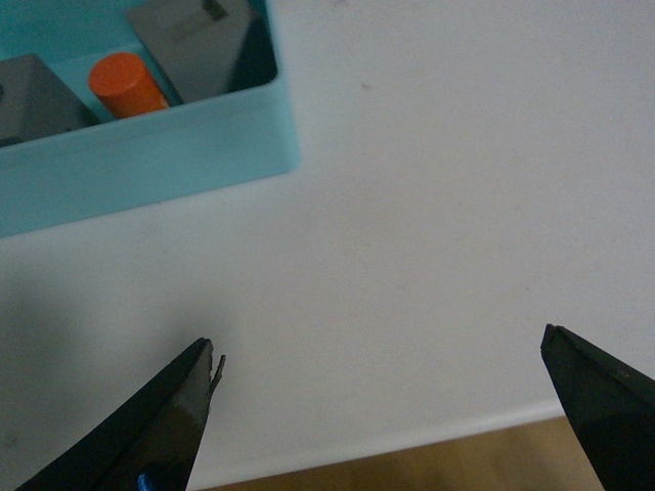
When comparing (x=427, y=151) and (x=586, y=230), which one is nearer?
(x=586, y=230)

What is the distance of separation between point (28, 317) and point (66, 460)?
33.4 cm

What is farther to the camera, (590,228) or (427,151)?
(427,151)

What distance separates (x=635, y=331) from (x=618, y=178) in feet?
0.397

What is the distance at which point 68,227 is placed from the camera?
1.179 ft

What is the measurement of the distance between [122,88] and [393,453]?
0.327 m

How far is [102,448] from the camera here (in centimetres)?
6.6

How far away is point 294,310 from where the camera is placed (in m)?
0.304

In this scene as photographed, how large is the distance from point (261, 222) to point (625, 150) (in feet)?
0.979

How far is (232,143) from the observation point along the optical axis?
0.301 m

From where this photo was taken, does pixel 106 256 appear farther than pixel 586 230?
Yes

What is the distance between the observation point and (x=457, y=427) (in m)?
0.258

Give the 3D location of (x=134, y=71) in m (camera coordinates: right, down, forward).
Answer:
(-0.152, -0.141, 0.317)

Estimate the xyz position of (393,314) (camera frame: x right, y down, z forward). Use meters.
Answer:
(0.047, 0.046, 0.293)

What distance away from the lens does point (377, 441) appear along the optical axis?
26.1 centimetres

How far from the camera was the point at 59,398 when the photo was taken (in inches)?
11.76

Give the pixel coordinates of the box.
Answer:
(144, 160)

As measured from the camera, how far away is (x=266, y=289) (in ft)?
1.030
